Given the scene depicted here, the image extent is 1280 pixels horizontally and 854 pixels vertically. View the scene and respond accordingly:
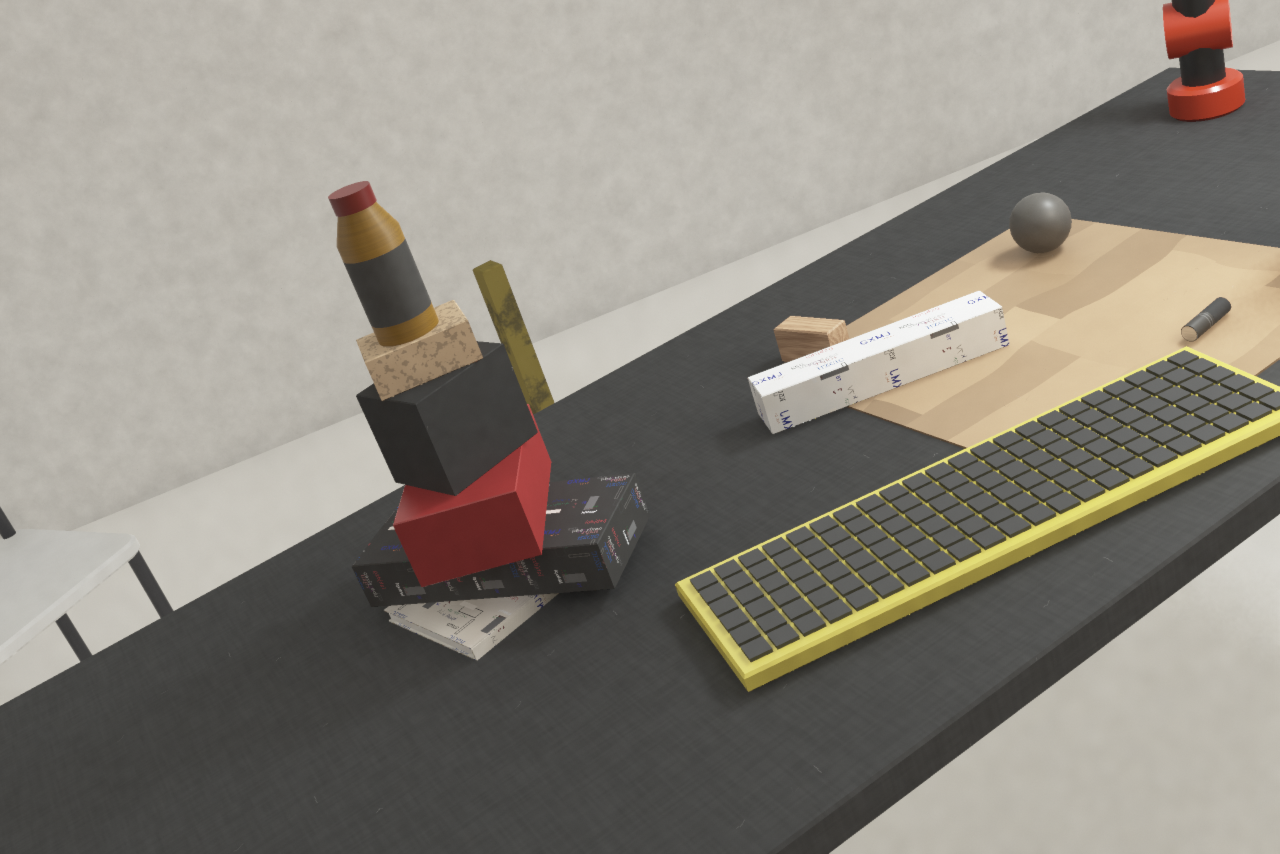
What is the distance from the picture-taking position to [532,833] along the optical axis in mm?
774

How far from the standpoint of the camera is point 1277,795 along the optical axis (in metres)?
1.762

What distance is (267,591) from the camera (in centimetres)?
113.8

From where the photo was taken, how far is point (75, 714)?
105.5 cm

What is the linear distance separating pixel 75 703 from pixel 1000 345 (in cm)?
82.2

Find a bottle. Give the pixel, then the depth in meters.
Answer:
[381, 267], 0.896 meters

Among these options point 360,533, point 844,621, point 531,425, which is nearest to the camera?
point 844,621

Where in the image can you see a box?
(478, 518)

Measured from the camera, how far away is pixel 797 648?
82.3cm

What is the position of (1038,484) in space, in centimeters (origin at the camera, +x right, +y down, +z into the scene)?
(27.2, 3.9, 89.5)

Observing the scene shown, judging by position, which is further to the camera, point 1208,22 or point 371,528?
point 1208,22

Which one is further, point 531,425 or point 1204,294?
point 1204,294

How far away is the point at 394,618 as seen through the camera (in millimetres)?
1027

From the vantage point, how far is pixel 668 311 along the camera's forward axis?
3.915 metres

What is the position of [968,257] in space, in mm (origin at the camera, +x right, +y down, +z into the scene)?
(325, -167, 1296)

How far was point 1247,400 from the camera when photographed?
0.904 meters

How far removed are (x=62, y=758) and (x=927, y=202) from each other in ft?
3.359

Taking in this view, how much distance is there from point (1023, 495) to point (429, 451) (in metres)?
0.411

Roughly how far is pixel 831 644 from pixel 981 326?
1.274ft
